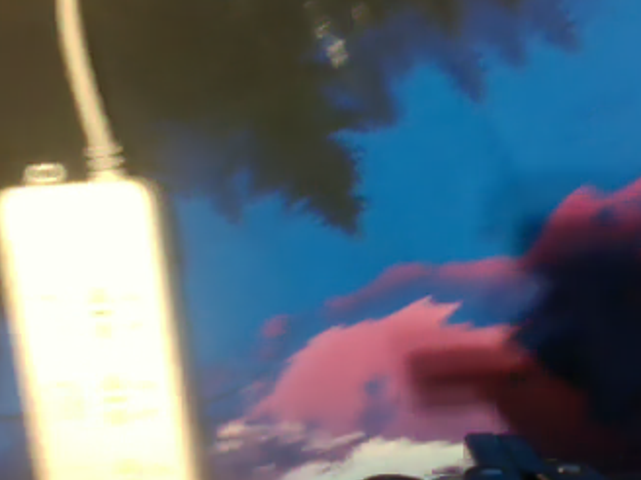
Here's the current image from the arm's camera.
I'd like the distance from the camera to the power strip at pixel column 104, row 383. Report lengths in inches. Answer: It's 16.5 in away.
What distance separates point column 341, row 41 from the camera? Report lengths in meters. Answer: Roughly 0.411 m from the viewpoint.
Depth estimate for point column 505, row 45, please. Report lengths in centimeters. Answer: Estimated at 40.3 cm.
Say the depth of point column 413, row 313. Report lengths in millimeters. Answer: Roughly 426 mm from the viewpoint.
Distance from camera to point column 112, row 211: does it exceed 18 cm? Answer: Yes
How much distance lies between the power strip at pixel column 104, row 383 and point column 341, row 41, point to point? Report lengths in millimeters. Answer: About 194 mm, straight-line.
